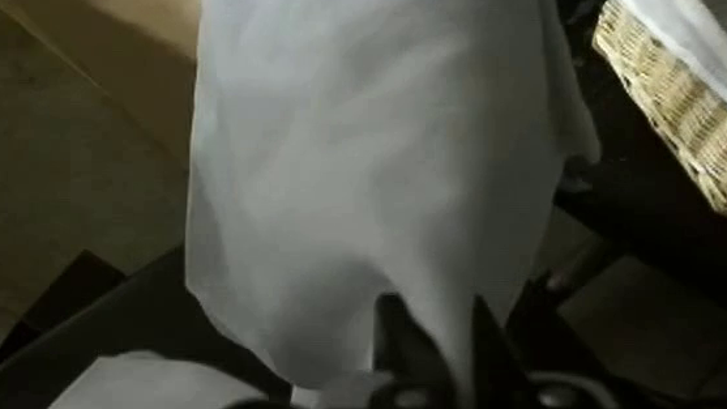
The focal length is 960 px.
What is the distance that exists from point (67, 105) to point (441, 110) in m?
1.551

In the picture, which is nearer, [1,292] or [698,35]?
[698,35]

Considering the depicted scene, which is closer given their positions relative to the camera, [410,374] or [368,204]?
[410,374]

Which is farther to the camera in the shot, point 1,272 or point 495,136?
point 1,272

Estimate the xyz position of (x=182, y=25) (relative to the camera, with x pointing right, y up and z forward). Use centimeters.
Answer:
(-32.7, 32.1, 170.7)

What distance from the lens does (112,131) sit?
1.608 metres

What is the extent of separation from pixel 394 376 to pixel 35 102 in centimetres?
160.7

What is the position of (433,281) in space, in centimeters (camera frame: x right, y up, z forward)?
(1.2, -1.3, 16.5)

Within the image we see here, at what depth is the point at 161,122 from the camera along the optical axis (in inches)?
63.69

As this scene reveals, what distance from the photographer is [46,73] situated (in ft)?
5.434

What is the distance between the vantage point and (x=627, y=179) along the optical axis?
1.074 meters

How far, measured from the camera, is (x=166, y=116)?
63.90 inches

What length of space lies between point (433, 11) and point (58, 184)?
1.468 metres

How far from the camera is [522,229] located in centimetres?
17.9

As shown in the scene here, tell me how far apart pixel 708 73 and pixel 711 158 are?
97mm

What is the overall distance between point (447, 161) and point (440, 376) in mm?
48

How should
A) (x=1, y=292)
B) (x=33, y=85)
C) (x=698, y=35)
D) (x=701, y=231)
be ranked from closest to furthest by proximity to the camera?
(x=698, y=35)
(x=701, y=231)
(x=1, y=292)
(x=33, y=85)

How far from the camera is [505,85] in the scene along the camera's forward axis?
0.182 m

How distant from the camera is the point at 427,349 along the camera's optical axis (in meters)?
0.146

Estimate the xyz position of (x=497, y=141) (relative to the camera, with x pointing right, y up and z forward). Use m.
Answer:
(0.024, 0.011, 0.177)

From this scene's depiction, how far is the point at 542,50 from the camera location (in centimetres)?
19.4

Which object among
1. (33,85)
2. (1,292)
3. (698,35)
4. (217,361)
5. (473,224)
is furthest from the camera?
(33,85)

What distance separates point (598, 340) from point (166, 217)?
2.287 ft
